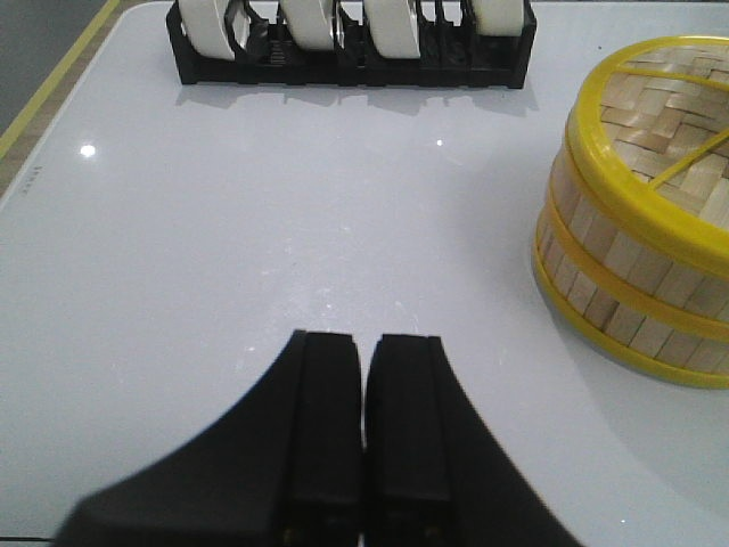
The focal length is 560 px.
The depth offset of point (38, 156) relative to point (617, 348) is 172 mm.
The 3D distance between point (19, 180) and point (142, 523) comes to 581 mm.
Measured from the camera, point (288, 440) is 79 mm away.
Of point (142, 523) and point (550, 106), the one with the larger depth is point (550, 106).
In camera coordinates, point (19, 180) has a depth of 544 mm.
